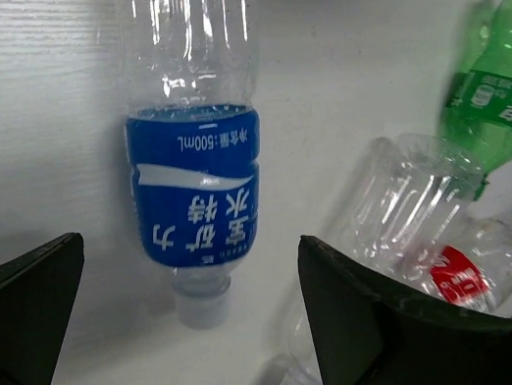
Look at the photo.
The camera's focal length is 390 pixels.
The blue label at pixel (195, 167), compared to the green bottle at pixel (483, 117), appears on the left side in the image.
toward the green bottle at pixel (483, 117), the camera-relative depth direction for the blue label at pixel (195, 167): farther
